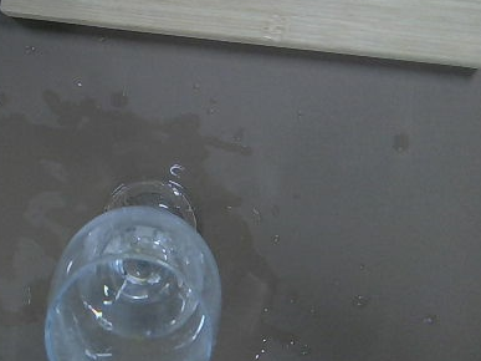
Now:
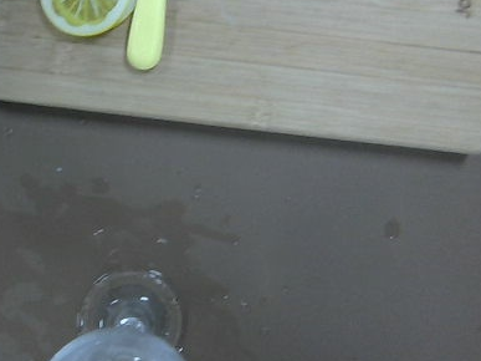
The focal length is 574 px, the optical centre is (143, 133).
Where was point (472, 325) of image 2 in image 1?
[474, 233]
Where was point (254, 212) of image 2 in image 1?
[266, 125]
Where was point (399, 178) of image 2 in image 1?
[407, 92]
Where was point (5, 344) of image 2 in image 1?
[30, 249]
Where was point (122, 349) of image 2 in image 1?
[144, 218]
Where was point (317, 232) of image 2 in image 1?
[326, 144]
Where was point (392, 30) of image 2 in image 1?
out of view
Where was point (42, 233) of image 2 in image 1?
[64, 145]
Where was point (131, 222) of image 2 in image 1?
[148, 135]
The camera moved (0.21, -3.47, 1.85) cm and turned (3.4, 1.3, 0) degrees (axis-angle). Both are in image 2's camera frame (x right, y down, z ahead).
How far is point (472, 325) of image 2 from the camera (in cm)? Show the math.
Same point in image 1: (474, 233)
Lens distortion: small
Corrected for the turn = (474, 233) rotated by (-3.4, -1.3, 0) degrees = (461, 267)
Disparity in y = 267 - 325 = -58 px
Pixels from centre = 267 - 133 = 134 px
Depth = (focal length * move down - pixels from centre * move ahead) / disparity = (574 * (-3.47) - 134 * 1.85) / (-58) = (-1991.78 - 247.9) / (-58) = -2239.68 / (-58) = 38.6 cm
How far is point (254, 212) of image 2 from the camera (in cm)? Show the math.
Same point in image 1: (266, 125)
Lens distortion: small
Corrected for the turn = (266, 125) rotated by (-3.4, -1.3, 0) degrees = (253, 159)
Disparity in y = 159 - 212 = -53 px
Pixels from centre = 159 - 133 = 26 px
Depth = (focal length * move down - pixels from centre * move ahead) / disparity = (574 * (-3.47) - 26 * 1.85) / (-53) = (-1991.78 - 48.1) / (-53) = -2039.88 / (-53) = 38.5 cm
